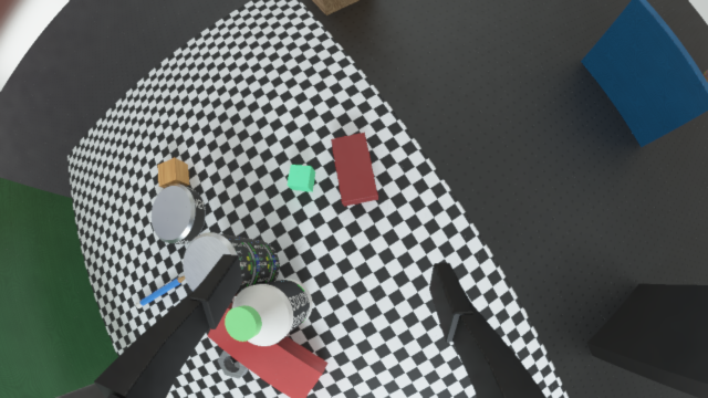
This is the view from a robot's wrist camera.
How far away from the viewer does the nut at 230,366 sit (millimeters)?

341

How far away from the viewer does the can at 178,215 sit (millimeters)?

361

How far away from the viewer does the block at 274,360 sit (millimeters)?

309

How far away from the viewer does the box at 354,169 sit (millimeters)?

357

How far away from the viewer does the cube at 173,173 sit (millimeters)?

374

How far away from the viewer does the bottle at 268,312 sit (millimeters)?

248

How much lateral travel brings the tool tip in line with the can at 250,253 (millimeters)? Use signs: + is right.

-99

